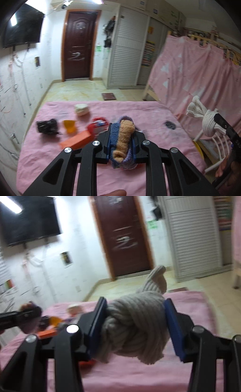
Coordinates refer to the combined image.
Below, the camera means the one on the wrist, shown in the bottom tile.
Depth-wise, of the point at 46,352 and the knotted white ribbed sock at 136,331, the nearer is the point at 46,352.
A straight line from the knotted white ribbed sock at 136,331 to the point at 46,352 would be 7 cm long.
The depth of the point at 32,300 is 129 cm.
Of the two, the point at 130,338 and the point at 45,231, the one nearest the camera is the point at 130,338.
